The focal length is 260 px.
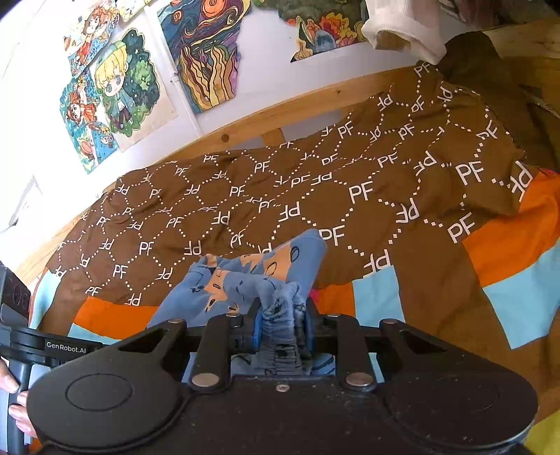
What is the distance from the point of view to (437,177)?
0.25m

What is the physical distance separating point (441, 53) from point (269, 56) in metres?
0.42

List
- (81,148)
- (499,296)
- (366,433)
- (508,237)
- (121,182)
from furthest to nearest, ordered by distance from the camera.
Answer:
1. (81,148)
2. (121,182)
3. (508,237)
4. (499,296)
5. (366,433)

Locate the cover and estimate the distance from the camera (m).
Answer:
(315, 196), 0.353 m

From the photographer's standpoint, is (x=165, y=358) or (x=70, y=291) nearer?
(x=165, y=358)

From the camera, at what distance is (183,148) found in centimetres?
61.4

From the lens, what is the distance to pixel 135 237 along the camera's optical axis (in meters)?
0.45

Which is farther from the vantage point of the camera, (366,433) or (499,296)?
(499,296)

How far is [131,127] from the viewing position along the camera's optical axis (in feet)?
2.18

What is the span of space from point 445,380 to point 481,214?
225 millimetres

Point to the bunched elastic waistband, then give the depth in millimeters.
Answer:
[280,336], 119 millimeters

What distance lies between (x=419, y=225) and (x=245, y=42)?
0.58m

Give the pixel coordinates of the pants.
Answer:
[245,277]

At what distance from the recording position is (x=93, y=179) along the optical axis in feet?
2.61

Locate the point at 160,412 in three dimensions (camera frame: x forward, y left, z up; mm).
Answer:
(41, 25, -35)

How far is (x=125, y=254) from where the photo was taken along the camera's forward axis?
0.43m

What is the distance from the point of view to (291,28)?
468mm

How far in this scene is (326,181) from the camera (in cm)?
36.3

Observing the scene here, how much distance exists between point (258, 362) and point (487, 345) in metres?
0.16

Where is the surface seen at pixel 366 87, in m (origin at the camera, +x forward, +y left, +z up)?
(0.463, -0.177, 0.328)

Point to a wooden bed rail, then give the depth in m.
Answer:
[280, 105], 0.525 m
